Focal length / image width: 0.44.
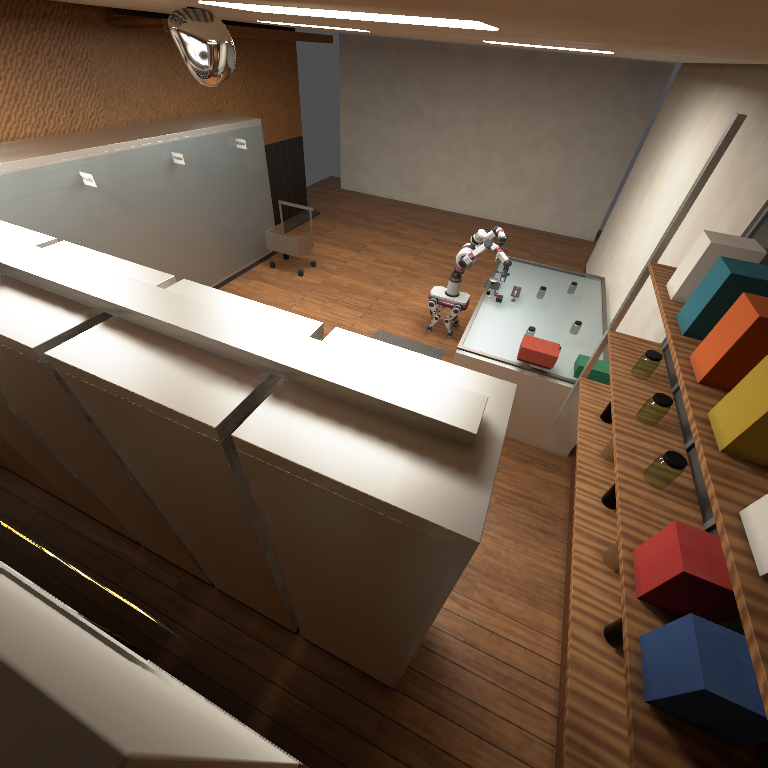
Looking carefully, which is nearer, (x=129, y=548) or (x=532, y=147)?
(x=129, y=548)

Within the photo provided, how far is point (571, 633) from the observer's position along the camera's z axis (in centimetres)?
157.4

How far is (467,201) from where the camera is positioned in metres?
8.661

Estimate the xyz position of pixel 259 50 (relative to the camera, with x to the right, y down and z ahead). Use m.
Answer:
(-1.968, -5.271, 5.720)

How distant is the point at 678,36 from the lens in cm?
99.9

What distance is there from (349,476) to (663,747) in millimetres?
1167

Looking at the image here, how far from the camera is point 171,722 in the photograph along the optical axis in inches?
8.83

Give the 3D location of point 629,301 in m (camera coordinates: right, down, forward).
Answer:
(1.615, -0.543, 2.381)

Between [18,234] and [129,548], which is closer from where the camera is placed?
[18,234]

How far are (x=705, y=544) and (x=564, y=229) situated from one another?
28.465 ft

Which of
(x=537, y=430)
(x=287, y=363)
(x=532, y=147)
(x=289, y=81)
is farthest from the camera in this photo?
(x=532, y=147)

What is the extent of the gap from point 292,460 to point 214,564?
1.614m

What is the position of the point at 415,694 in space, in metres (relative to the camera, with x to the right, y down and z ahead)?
(0.196, 1.934, 2.255)

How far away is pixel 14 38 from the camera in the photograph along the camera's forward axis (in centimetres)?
329.3

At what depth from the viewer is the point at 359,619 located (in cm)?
152.8

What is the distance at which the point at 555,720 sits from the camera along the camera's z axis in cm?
221.1

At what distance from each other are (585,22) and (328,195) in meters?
9.416

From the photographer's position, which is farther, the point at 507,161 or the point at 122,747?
the point at 507,161

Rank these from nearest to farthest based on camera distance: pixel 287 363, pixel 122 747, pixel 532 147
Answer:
pixel 122 747
pixel 287 363
pixel 532 147

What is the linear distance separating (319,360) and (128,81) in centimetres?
544.7

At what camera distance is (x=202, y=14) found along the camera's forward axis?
1978 mm

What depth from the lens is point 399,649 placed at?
156.9 cm

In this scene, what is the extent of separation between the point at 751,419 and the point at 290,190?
8204mm
